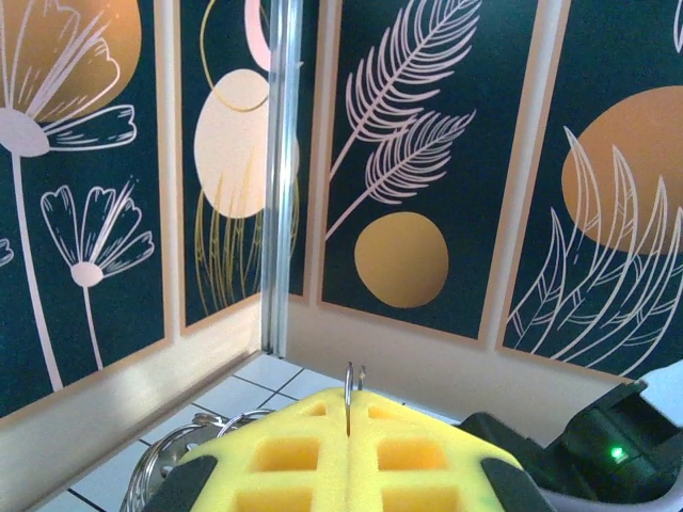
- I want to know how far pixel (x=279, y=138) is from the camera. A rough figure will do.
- 79 centimeters.
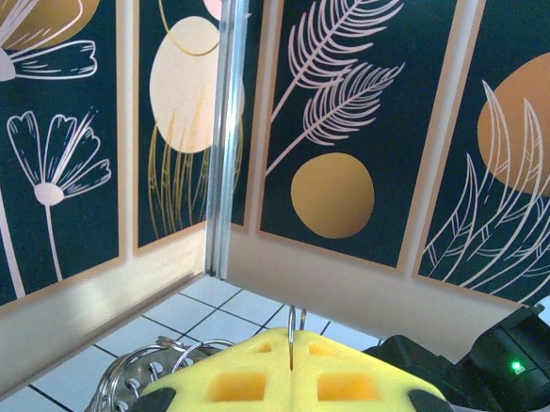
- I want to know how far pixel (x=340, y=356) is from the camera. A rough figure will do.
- 7 centimeters.
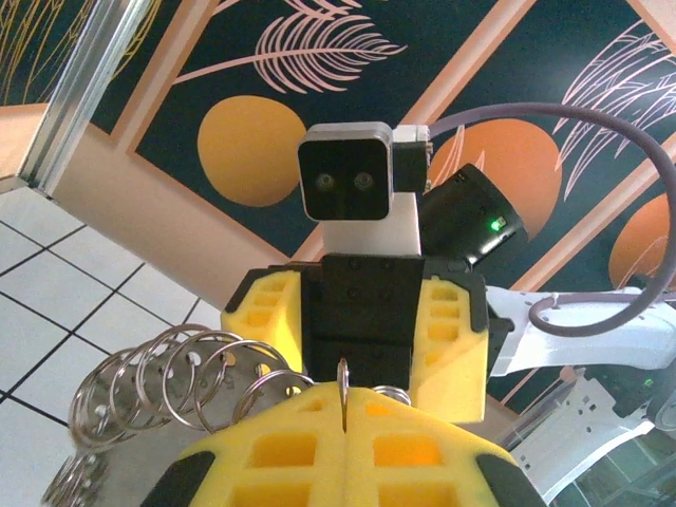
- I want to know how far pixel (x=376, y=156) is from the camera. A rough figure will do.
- 18 centimeters.
